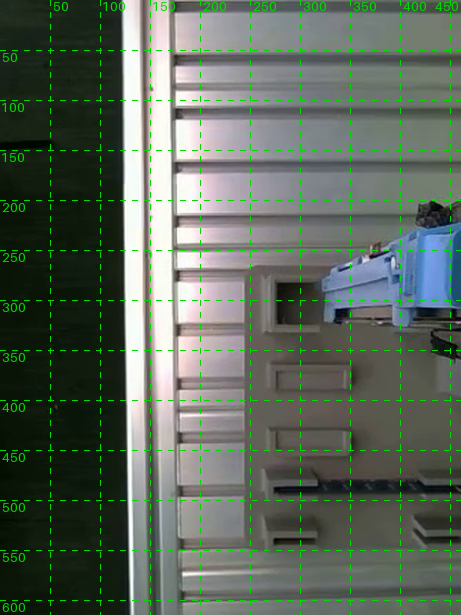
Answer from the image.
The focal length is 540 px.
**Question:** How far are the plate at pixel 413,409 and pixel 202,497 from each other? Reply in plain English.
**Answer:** roughly 16.7 centimeters

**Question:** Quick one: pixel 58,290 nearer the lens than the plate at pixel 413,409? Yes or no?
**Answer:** no

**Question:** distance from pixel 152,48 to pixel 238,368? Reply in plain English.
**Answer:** approx 24.3 centimeters

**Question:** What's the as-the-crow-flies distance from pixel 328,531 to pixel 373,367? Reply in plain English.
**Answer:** Approximately 12.4 centimeters.

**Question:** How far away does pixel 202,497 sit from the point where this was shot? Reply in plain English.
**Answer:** Estimated at 39.7 centimeters.

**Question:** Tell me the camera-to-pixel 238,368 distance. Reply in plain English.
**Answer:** Depth: 39.8 centimeters.

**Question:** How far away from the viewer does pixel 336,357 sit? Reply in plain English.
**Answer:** Maybe 39.0 centimeters.

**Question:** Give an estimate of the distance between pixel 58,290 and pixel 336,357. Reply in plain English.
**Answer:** Looks like 94.8 centimeters.

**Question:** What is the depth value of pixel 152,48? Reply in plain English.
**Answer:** Somewhere near 40.0 centimeters.

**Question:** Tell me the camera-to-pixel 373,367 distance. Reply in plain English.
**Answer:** Its depth is about 39.1 centimeters.

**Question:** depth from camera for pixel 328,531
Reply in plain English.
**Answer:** It's roughly 39.1 centimeters from the lens.

